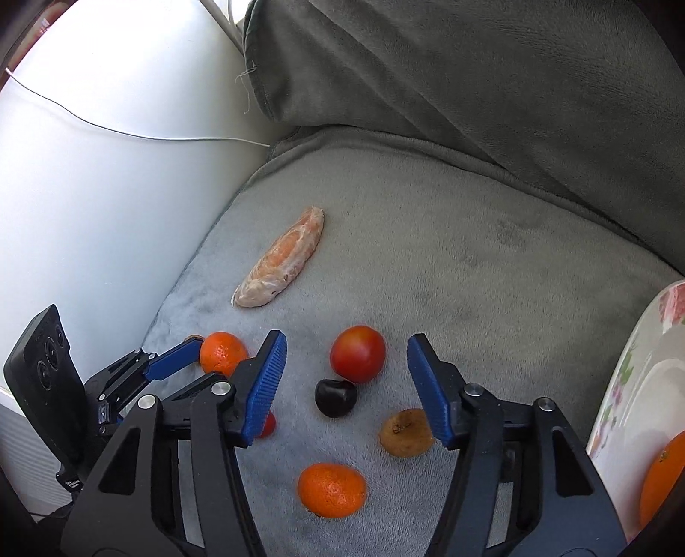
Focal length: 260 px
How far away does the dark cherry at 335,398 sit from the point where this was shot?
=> Looks like 0.136 meters.
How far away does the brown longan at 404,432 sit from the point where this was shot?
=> Looks like 0.104 meters.
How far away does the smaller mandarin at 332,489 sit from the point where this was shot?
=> Looks like 0.097 meters.
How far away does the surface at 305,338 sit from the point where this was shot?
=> Looks like 0.179 meters.
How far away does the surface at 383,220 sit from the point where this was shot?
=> Looks like 0.198 meters.
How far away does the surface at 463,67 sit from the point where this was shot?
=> Looks like 0.110 meters.
